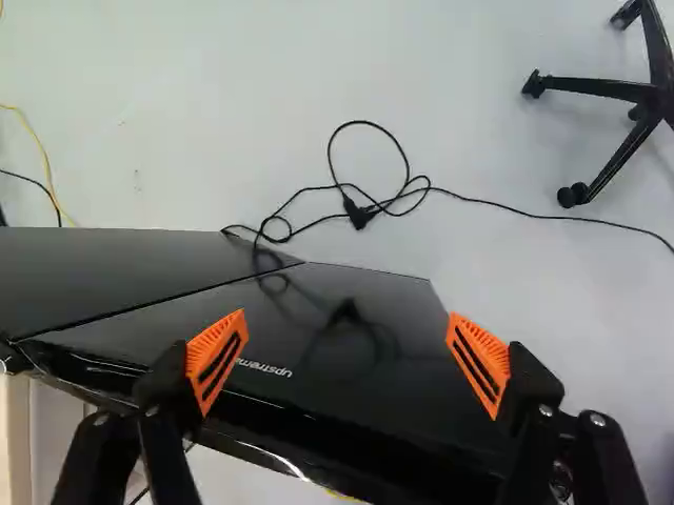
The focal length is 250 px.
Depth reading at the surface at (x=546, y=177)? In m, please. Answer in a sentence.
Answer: It's about 0.821 m away.
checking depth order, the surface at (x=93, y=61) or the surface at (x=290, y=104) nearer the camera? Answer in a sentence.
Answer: The surface at (x=290, y=104) is closest.
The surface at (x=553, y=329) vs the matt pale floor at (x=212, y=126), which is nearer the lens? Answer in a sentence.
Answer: The nearer one is the surface at (x=553, y=329).
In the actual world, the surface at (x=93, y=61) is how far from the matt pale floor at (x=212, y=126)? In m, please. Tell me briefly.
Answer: Straight line: 0.783 m.
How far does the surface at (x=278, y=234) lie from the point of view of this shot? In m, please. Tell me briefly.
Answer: Approximately 1.030 m.
